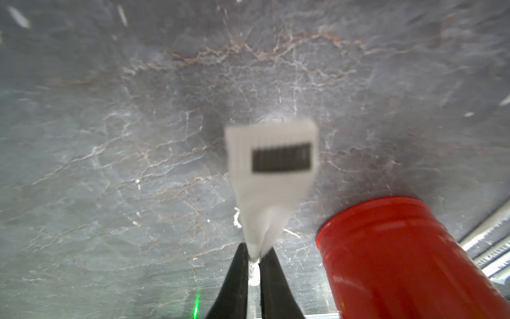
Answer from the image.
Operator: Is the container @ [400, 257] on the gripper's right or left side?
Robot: right
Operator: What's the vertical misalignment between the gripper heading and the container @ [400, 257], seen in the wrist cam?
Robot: Nudge it 0.008 m down.
